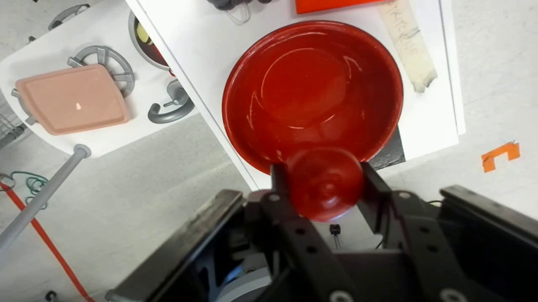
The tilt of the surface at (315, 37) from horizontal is 60°.
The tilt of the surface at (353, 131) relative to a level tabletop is 55°.
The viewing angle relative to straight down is 34°.
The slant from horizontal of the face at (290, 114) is 7°.
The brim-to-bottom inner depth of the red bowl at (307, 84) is 5.1 cm.
